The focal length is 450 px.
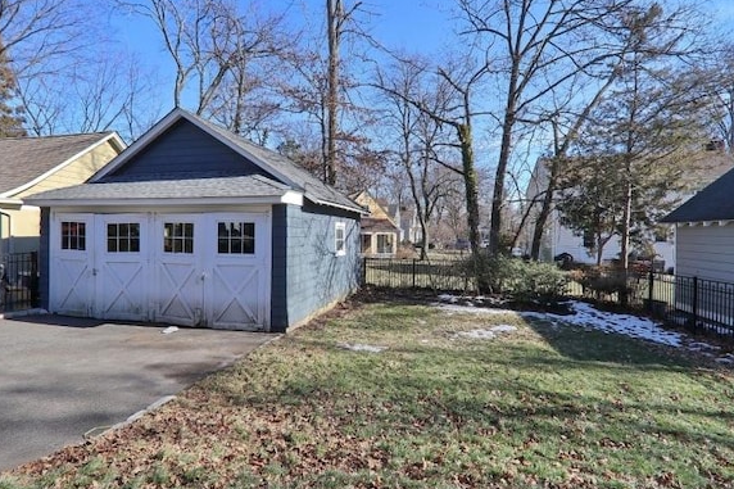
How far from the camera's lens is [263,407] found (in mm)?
4927

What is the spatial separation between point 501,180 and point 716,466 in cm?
1463

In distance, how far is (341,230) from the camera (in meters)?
13.6

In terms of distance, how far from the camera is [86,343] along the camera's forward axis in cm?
754

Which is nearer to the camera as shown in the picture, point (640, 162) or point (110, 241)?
point (110, 241)

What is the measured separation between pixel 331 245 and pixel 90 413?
8.14m

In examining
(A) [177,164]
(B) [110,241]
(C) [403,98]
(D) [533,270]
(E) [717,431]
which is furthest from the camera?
(C) [403,98]

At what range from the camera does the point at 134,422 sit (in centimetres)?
438

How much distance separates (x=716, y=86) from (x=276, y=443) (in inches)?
684

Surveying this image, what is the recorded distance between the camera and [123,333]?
8.42 m

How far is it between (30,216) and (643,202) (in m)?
25.7

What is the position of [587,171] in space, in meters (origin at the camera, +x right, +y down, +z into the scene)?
(7.79, -2.58, 16.39)

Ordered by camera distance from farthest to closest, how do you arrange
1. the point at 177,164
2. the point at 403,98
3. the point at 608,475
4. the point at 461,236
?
1. the point at 461,236
2. the point at 403,98
3. the point at 177,164
4. the point at 608,475

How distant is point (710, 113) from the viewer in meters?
15.3

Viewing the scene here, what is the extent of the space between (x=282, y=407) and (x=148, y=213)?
20.5 feet

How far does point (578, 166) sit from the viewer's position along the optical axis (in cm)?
1637

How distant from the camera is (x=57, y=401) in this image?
16.1ft

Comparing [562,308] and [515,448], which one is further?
[562,308]

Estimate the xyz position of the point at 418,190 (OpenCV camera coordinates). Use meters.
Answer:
(5.38, -5.60, 47.73)

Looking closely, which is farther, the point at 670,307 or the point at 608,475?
the point at 670,307

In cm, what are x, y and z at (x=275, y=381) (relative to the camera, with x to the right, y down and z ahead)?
(-119, 177, 580)

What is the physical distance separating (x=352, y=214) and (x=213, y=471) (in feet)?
38.6

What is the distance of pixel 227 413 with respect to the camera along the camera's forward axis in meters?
4.71
